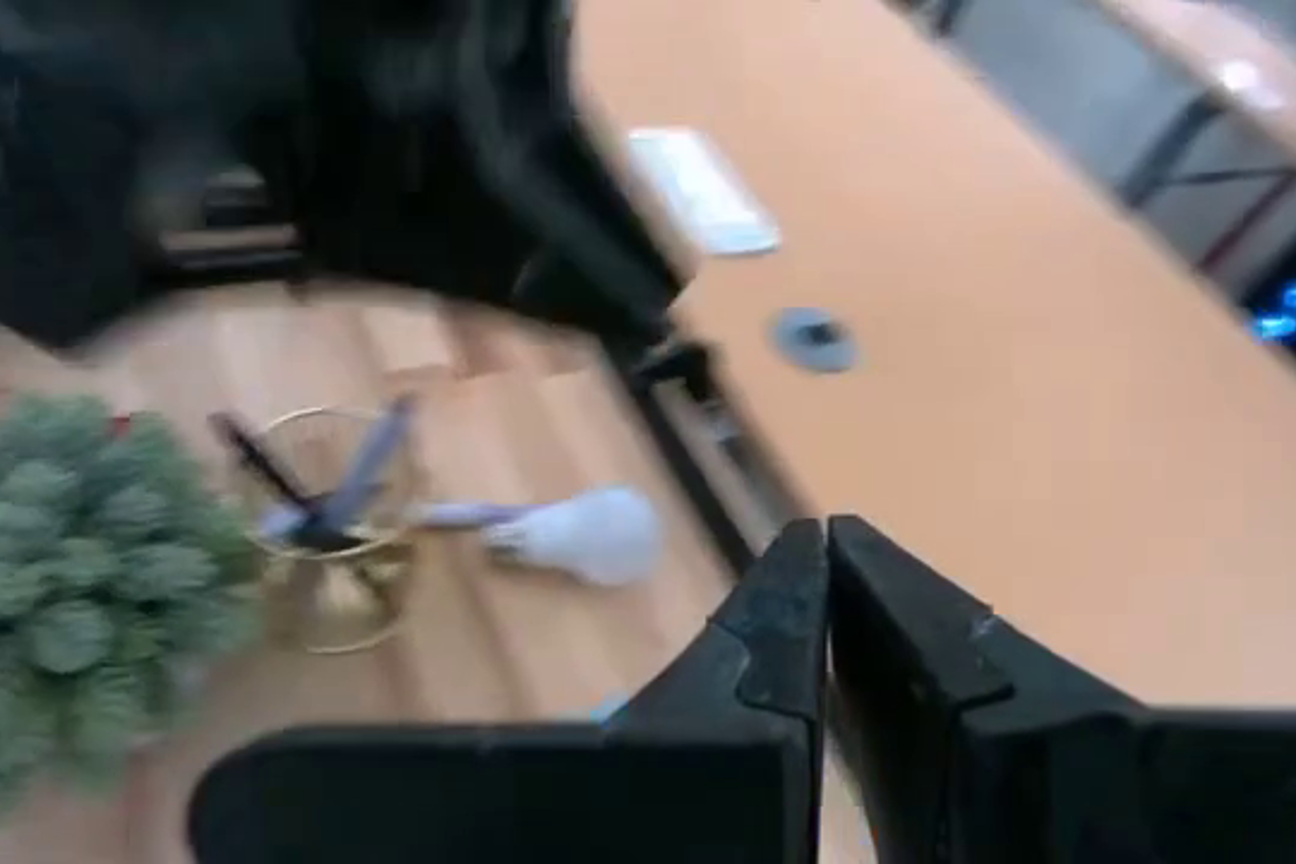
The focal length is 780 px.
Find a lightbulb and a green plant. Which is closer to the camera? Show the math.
Lightbulb: at (591, 536), depth ≈ 47.5 cm
Green plant: at (111, 548), depth ≈ 27.4 cm
Compare the depths: 27.4 < 47.5
Closer to the camera: green plant
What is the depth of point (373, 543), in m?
0.353
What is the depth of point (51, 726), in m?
0.260
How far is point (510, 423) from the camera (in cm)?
51.2
